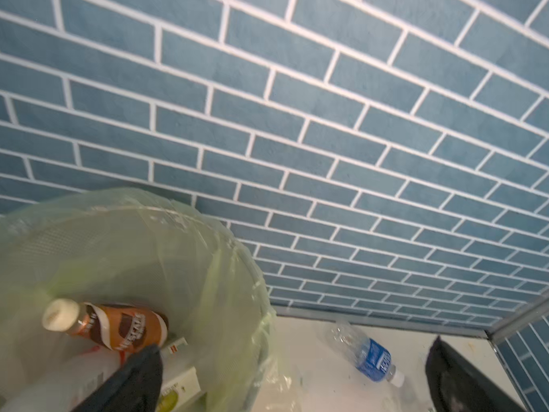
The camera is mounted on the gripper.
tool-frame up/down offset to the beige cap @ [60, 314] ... 16.3 cm down
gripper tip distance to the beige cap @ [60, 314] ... 35.1 cm
